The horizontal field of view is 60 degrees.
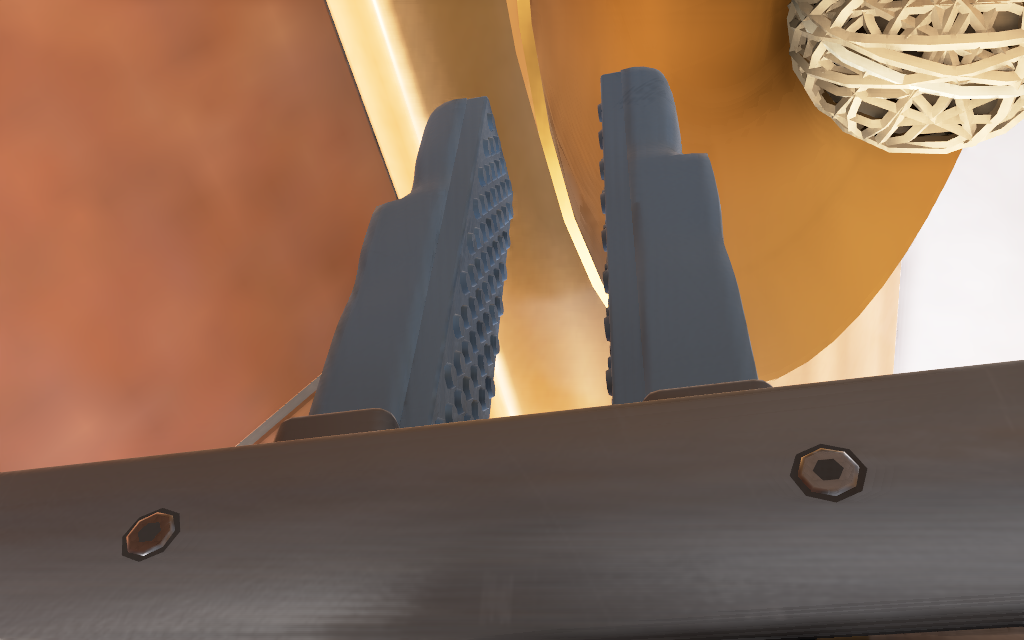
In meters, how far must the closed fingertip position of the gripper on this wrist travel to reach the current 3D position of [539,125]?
0.006

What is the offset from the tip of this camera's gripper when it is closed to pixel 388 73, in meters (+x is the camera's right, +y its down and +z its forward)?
(-0.034, -0.022, 0.039)

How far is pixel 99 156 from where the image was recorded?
13.42 inches

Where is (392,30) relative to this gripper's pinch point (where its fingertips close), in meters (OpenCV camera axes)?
(-0.032, -0.029, 0.032)

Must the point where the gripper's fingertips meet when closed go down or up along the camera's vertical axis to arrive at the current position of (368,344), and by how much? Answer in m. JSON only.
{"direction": "down", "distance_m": 0.034}

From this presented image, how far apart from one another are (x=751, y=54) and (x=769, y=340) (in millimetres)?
93

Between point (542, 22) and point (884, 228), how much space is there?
0.197 m

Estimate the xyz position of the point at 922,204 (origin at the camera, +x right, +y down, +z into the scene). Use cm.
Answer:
(15.7, -4.4, 33.5)

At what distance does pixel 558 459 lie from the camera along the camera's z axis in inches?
2.55

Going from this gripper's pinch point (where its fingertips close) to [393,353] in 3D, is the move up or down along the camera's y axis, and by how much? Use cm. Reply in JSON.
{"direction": "down", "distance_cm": 3.5}

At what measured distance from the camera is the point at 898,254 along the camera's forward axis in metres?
0.327

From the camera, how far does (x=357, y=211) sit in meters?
0.444

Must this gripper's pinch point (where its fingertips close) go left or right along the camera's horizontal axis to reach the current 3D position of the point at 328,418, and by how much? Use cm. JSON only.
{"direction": "left", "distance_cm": 2.6}

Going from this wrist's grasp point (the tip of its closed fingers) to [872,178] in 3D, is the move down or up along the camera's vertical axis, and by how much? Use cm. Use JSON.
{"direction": "up", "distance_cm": 2.2}

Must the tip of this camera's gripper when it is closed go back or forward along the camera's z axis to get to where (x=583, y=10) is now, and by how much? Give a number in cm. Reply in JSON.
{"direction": "forward", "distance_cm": 5.6}

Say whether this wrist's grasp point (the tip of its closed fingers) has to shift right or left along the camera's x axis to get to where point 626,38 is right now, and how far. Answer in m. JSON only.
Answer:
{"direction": "right", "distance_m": 0.023}

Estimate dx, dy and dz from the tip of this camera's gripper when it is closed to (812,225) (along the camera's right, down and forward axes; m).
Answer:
(0.101, -0.003, 0.166)

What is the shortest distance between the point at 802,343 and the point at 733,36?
10.0 cm

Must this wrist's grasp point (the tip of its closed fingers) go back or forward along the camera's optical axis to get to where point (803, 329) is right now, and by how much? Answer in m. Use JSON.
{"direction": "forward", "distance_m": 0.142}

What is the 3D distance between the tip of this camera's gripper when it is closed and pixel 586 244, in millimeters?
31
